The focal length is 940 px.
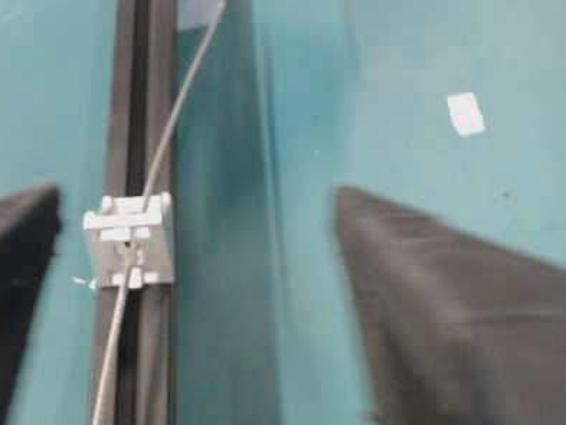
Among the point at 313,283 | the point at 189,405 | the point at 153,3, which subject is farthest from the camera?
the point at 153,3

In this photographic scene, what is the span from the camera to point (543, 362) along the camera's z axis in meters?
0.082

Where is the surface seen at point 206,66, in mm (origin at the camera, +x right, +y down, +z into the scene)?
(-28, -54, 345)

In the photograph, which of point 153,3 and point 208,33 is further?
point 208,33

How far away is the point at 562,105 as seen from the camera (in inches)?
13.03

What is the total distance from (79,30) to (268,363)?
0.530ft

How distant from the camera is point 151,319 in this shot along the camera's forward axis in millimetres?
237

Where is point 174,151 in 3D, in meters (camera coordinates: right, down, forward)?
(-0.033, -0.018, 0.280)

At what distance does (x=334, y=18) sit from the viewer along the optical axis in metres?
0.360

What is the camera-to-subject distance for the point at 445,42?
351 mm

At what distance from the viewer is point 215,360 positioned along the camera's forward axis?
0.272m

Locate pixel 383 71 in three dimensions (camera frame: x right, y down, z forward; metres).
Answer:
(0.037, -0.051, 0.342)

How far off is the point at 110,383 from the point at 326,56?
0.167 meters

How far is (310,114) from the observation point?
1.083 feet

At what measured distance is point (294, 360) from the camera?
0.271 m

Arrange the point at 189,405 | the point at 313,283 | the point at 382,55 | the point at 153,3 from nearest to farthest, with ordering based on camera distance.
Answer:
the point at 189,405
the point at 313,283
the point at 153,3
the point at 382,55

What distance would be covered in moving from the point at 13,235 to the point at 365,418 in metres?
0.159

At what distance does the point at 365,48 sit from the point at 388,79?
0.018 metres

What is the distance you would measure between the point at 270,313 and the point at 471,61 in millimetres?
129

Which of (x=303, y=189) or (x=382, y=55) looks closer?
(x=303, y=189)

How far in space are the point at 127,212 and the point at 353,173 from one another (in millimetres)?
91

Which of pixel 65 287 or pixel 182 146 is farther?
pixel 182 146

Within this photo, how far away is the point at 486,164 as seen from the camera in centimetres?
31.5
